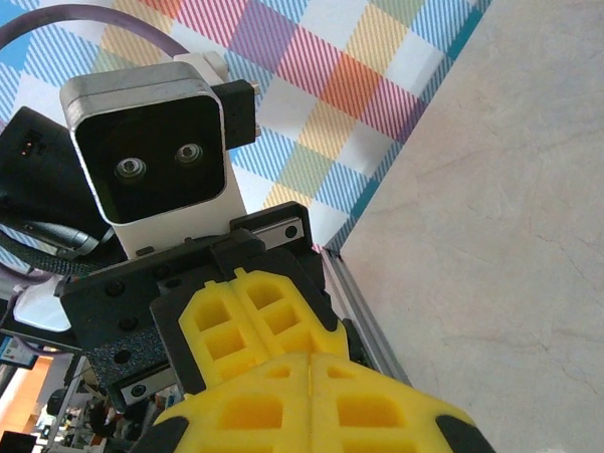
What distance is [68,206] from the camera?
0.187 meters

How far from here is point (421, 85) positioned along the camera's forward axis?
73.0 cm

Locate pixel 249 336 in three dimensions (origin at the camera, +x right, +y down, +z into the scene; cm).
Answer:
(-1.5, 3.3, 11.7)

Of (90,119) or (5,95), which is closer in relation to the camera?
(90,119)

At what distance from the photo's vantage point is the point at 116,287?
13.9cm

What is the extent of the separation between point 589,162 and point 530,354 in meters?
0.195

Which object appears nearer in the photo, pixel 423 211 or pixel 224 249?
pixel 224 249

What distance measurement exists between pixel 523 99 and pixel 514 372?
32.5 cm

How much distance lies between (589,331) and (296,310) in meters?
0.323

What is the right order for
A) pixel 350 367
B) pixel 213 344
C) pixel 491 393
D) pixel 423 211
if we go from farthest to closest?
pixel 423 211
pixel 491 393
pixel 213 344
pixel 350 367

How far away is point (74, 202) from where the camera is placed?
0.617ft

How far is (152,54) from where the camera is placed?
2.046 feet

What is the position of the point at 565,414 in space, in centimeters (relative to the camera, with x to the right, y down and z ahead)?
(21.8, 15.5, 32.3)

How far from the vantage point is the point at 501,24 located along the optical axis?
57.5 centimetres

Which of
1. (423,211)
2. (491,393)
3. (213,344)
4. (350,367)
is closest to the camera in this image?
(350,367)

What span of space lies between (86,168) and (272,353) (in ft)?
0.256

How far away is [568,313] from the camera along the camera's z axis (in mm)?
348

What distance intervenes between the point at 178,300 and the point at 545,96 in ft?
1.622

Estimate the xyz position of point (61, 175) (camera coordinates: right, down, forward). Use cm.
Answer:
(-11.3, -2.4, 18.5)

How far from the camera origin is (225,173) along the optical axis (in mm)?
144

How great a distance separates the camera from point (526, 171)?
0.444 meters

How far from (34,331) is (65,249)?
271 millimetres
